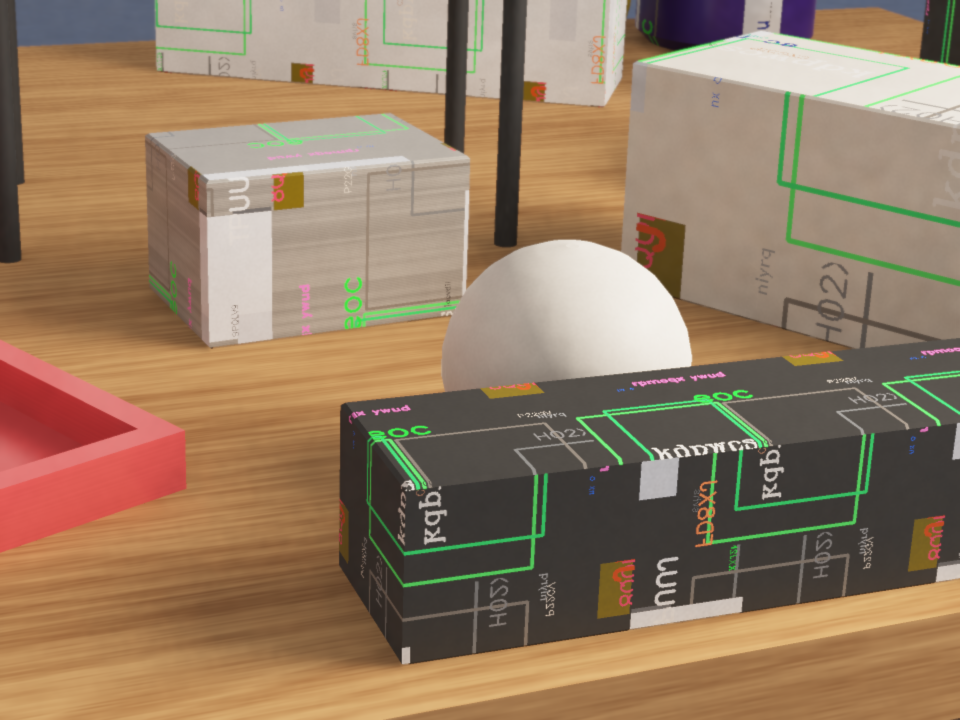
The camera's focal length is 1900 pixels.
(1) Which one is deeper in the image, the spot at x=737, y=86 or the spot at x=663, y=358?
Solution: The spot at x=737, y=86
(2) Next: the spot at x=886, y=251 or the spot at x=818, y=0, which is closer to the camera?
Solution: The spot at x=886, y=251
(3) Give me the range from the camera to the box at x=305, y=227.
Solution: 51.4 cm
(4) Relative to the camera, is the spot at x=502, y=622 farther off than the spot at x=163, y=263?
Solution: Nope
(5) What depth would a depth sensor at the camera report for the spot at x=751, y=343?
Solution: 53.3 cm
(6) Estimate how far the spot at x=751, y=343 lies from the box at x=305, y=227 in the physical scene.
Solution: 12.8 cm
